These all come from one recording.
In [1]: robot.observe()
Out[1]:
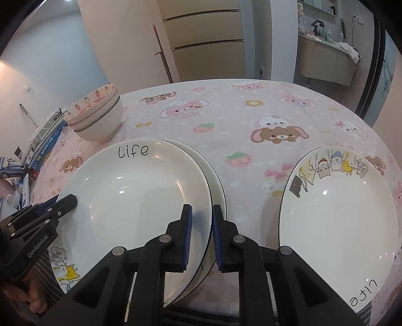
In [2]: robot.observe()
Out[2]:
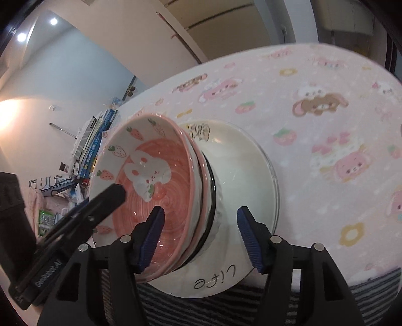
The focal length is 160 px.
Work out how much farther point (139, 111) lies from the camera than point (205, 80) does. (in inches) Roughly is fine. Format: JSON {"result_in": 4}
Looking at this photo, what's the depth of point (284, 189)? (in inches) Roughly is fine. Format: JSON {"result_in": 6}
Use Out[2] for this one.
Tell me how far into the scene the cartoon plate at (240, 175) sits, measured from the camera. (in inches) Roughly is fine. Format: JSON {"result_in": 6}
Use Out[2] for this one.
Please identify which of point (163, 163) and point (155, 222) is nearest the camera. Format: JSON {"result": "point (155, 222)"}
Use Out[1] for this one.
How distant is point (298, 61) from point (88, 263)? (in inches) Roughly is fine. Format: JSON {"result_in": 67}
